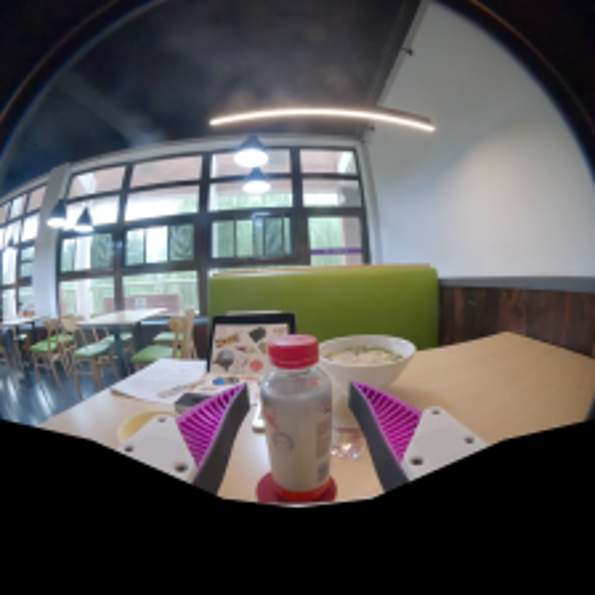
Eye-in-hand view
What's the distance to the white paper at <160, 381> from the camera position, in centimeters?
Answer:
57.0 cm, roughly.
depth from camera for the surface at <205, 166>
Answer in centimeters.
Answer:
I'd estimate 269.5 cm.
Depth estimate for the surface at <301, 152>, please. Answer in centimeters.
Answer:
Depth: 284.9 cm.
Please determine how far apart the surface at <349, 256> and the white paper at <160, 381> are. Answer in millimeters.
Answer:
The distance is about 2783 mm.
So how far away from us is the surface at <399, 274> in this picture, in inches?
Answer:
50.1 in from the camera.
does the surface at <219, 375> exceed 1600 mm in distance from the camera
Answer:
no
